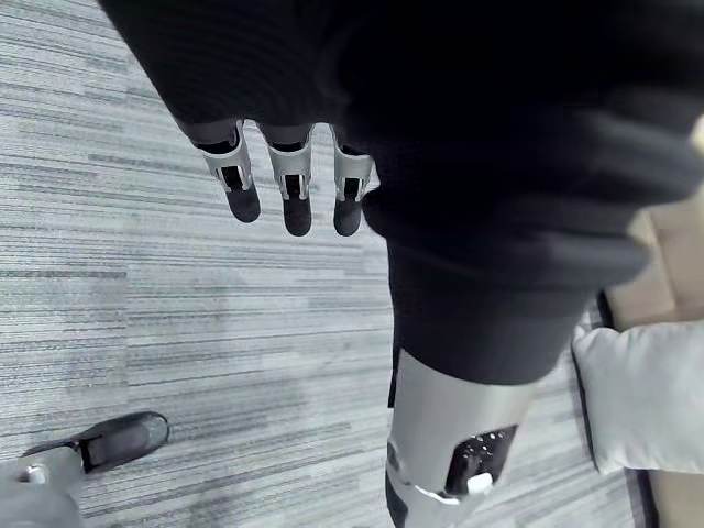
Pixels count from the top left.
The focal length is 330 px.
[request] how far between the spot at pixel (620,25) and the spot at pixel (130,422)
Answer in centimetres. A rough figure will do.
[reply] ~64 centimetres.
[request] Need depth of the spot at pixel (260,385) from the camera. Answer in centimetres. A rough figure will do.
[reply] ~60 centimetres.
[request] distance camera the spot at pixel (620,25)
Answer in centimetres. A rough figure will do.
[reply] ~3 centimetres.
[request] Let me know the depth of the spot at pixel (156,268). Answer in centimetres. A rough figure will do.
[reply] ~56 centimetres.
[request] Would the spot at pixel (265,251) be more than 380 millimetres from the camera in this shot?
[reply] Yes.
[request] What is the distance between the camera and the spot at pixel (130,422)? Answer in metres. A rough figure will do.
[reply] ~0.50 metres.
